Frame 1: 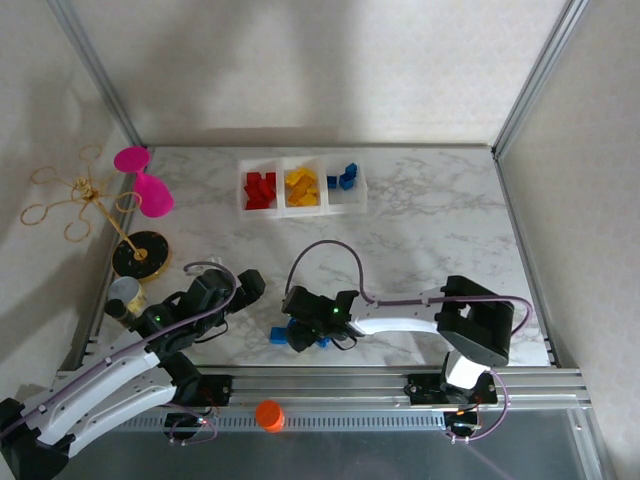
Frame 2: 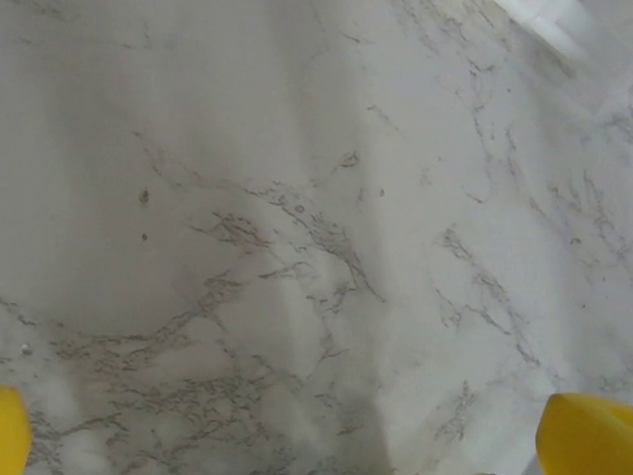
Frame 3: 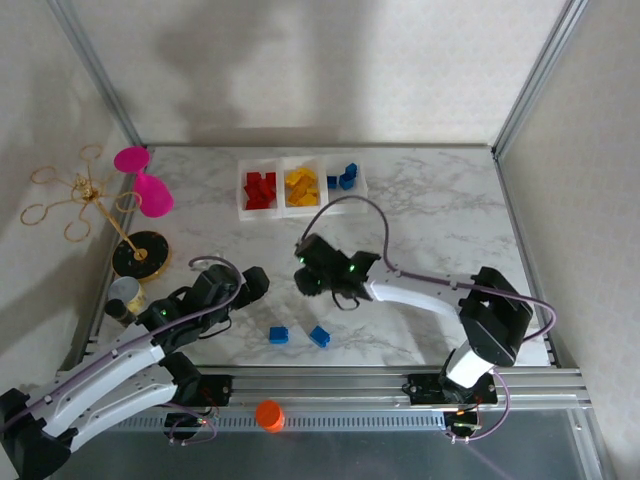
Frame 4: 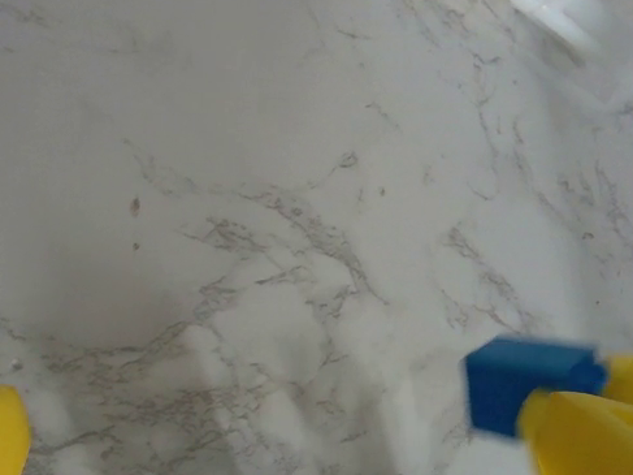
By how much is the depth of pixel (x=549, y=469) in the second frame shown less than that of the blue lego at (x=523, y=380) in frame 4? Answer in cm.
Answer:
9.0
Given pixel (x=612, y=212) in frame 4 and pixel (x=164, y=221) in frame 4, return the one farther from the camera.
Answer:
pixel (x=612, y=212) in frame 4
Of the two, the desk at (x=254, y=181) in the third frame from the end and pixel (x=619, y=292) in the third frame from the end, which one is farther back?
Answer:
pixel (x=619, y=292) in the third frame from the end
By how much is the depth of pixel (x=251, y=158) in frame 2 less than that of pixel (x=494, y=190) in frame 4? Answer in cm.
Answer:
9.6
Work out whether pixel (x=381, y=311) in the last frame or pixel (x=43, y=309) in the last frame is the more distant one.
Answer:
pixel (x=381, y=311) in the last frame
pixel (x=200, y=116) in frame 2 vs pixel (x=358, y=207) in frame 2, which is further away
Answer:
pixel (x=358, y=207) in frame 2
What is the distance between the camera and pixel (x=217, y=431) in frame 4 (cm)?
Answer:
21.1
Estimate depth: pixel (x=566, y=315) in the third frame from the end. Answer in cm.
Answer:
38.6
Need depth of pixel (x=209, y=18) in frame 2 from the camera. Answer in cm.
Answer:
23.8
